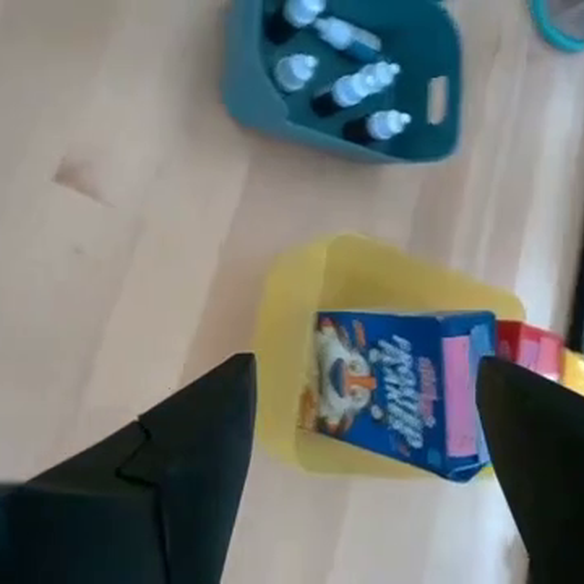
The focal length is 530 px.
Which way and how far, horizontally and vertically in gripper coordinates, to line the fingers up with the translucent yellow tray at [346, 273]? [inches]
right: 0.2 inches, down: 2.3 inches
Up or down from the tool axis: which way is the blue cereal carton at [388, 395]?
down
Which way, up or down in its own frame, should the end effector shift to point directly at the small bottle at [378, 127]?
up
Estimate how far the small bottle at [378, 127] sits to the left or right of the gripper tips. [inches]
right: 1.0 inches
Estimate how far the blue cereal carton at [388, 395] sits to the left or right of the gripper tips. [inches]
right: 0.9 inches
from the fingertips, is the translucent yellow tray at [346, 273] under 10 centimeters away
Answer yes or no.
no
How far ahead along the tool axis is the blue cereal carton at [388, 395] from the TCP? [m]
0.135 meters
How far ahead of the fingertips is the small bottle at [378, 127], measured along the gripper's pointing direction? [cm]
25.5 centimeters
